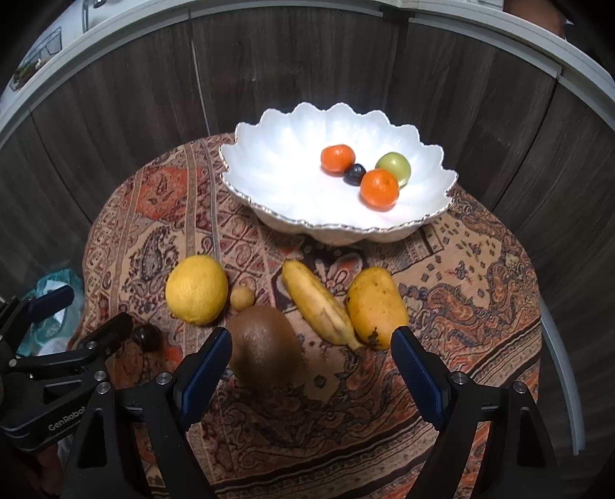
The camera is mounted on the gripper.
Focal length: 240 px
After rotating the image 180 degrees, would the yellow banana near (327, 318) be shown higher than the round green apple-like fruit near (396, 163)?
Yes.
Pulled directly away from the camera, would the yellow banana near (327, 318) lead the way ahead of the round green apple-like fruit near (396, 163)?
No.
